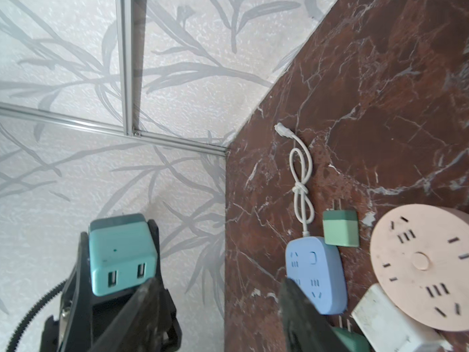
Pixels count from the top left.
Pushing the teal plug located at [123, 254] in a straight line until it touches the round pink power strip: which way does the teal plug travel in the camera's view, right or left?
right

Is there more horizontal room between the round pink power strip and the left edge of the photo than between it and the right edge?
yes

Measuring sideways from the teal plug, which edge of the frame, right or left, could a ruler reach in the shortest distance?
left

